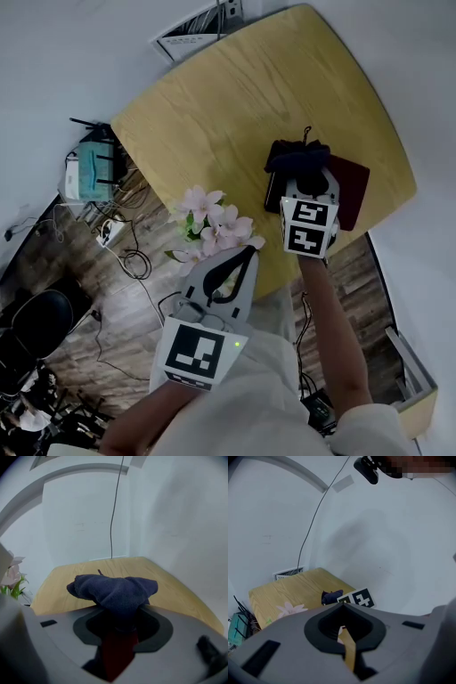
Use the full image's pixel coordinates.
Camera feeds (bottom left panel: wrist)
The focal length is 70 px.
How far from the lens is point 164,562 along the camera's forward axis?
1.017 feet

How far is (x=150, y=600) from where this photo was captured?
170 millimetres

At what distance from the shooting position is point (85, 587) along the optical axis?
92 mm

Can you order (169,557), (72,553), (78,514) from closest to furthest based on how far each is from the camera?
(169,557)
(78,514)
(72,553)

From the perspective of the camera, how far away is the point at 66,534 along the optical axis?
433mm

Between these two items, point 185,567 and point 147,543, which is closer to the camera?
point 185,567

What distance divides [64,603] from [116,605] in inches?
7.46

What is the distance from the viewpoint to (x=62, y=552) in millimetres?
490

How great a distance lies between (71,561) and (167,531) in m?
0.702

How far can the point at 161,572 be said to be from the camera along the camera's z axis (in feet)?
0.967

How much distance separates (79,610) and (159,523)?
473mm

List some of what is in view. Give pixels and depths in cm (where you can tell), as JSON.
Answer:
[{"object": "cloth", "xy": [113, 589], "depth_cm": 8.6}, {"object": "red cover", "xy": [118, 652]}]

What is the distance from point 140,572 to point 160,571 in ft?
0.382

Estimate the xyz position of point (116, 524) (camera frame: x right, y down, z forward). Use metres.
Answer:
(0.008, -0.359, 0.470)

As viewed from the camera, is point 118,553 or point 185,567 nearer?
point 185,567

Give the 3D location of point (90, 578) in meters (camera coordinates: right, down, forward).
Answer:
(-0.036, 0.012, 0.101)

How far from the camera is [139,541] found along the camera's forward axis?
50.7 cm

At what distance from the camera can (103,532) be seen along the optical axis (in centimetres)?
48.6
